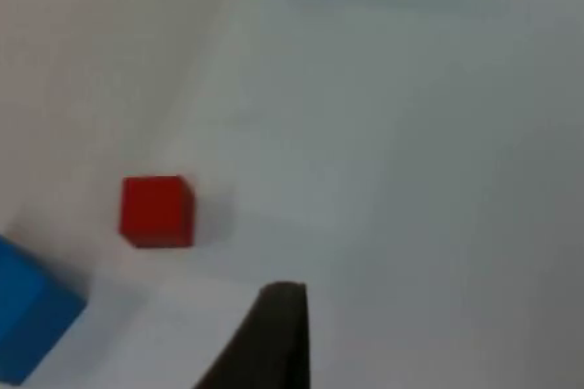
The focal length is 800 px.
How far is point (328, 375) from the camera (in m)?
0.371
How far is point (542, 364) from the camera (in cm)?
36.5
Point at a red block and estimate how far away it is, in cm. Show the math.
Pixel: (158, 209)
Edge pixels: (120, 211), (195, 211)
Apparent size = 195 − 120 = 75 px
Actual size ≈ 3.7 cm
Distance = focal length × actual size / apparent size = 800 × 3.7 / 75 = 39.5 cm
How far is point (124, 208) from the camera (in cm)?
38.4
